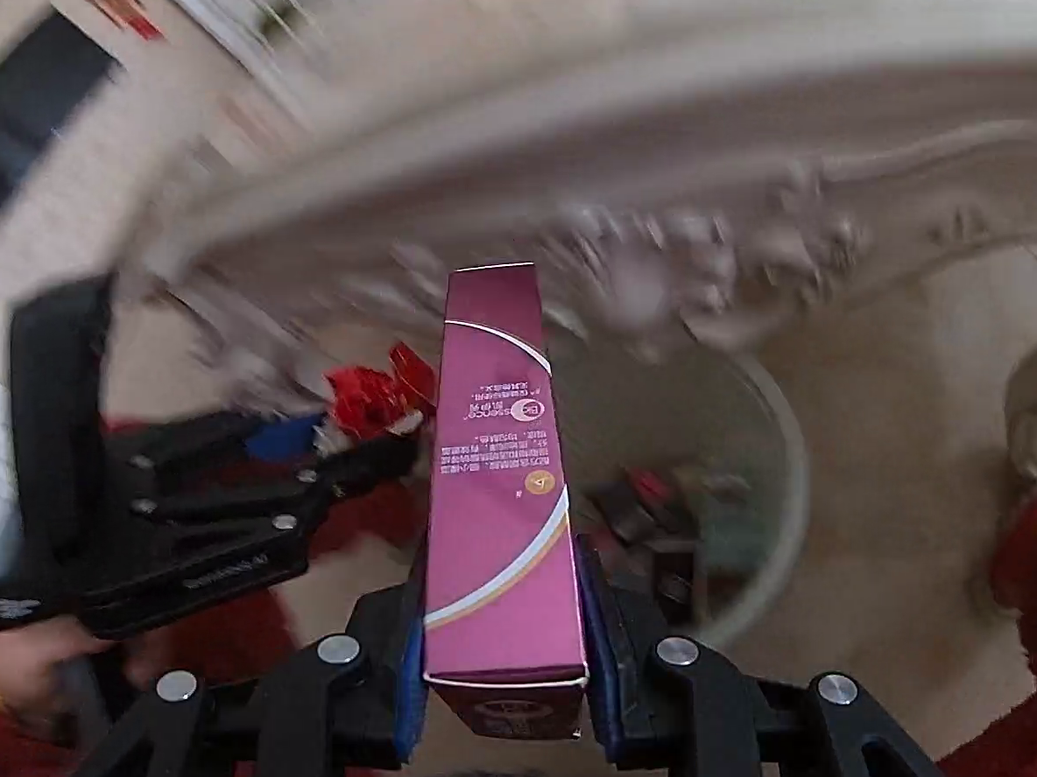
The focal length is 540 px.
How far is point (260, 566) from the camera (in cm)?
14.5
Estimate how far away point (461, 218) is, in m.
0.22
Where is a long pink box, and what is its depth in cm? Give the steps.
Position in the image: (499, 485)
Opposite edges: (430, 501), (568, 501)
Apparent size = 568 − 430 = 138 px
Real size ≈ 2.7 cm
Distance = focal length × real size ÷ apparent size = 540 × 2.7 ÷ 138 = 10.6 cm
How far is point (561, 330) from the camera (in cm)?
29.1
